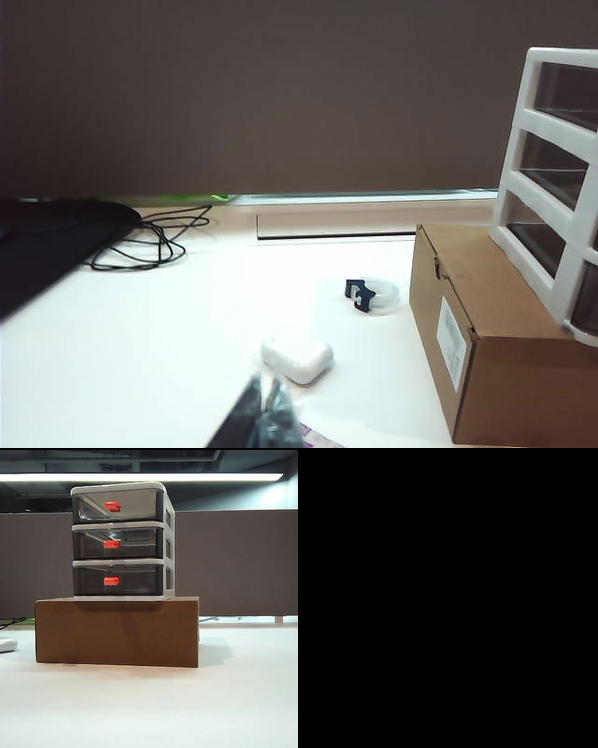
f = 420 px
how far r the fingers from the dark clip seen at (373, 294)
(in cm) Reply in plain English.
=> Around 34.1 centimetres to the dark clip seen at (373, 294).
